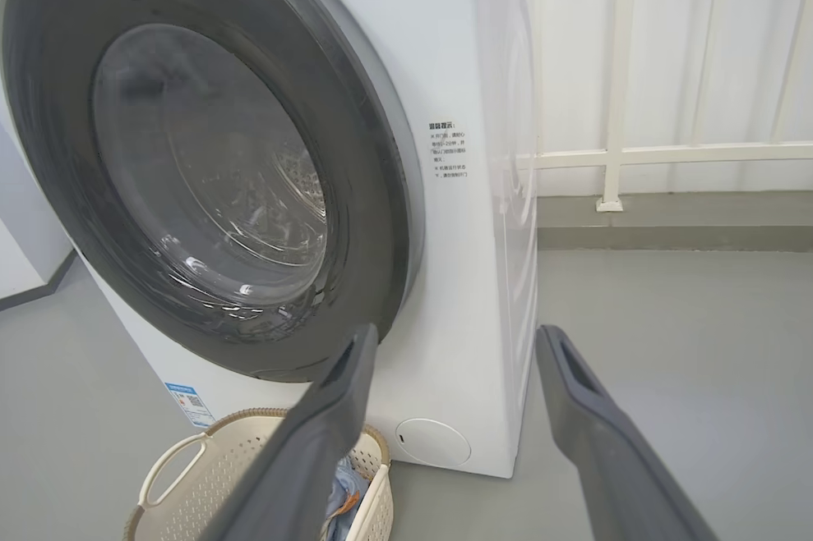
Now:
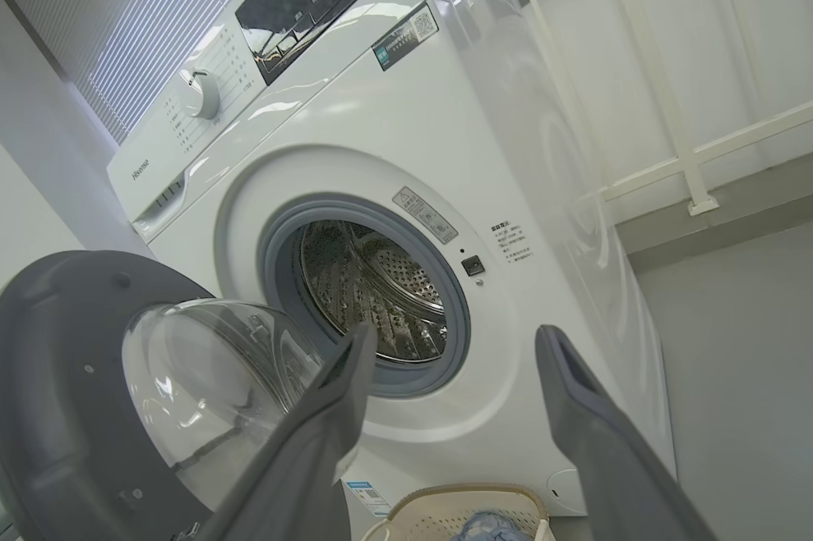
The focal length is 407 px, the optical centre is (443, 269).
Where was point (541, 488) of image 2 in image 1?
[389, 431]
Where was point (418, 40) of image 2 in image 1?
out of view
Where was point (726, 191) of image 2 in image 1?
[631, 199]
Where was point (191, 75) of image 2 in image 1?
out of view
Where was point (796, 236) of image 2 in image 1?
[673, 258]
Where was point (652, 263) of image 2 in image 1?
[552, 243]
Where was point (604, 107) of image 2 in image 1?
[559, 76]
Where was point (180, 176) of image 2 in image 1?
out of view
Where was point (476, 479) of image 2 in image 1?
hidden
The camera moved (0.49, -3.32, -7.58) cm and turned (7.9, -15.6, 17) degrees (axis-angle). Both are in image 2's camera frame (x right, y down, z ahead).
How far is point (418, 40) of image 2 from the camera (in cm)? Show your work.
Same point in image 1: out of view, so can't triangulate
Estimated depth ≈ 34.5 cm
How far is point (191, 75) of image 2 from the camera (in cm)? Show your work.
Same point in image 1: out of view, so can't triangulate
Estimated depth ≈ 44.9 cm
